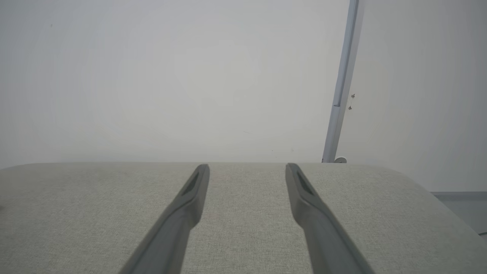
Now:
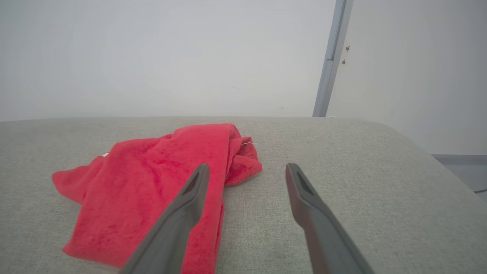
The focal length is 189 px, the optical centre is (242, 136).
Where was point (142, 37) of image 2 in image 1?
[166, 93]
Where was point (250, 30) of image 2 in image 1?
[262, 85]
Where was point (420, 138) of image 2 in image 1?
[434, 177]
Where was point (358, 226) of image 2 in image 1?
out of view
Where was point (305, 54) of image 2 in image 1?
[313, 103]
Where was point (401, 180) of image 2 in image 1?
[415, 238]
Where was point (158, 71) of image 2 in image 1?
[178, 120]
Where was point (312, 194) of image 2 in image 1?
on the gripper
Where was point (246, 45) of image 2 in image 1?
[259, 97]
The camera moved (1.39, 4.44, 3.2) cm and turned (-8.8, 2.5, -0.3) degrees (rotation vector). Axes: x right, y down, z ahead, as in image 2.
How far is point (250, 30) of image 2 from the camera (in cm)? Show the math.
In image 1: (262, 85)
Lens distortion: small
Without the rotation = (262, 85) rotated by (8.8, -2.5, 0.3) degrees = (255, 53)
Shift in y = 53 - 30 = 23 px
Pixels from centre = 53 - 136 = -83 px
Depth = (focal length · move down - pixels from centre · move ahead) / shift = (189 · 4.44 - (-83) · 3.2) / 23 = (839.16 - (-265.6)) / 23 = 1104.76 / 23 = 48.0 cm
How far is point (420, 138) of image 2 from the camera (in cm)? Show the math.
In image 1: (434, 177)
Lens distortion: too large to triangulate
Depth by eye ≈ 69.1 cm
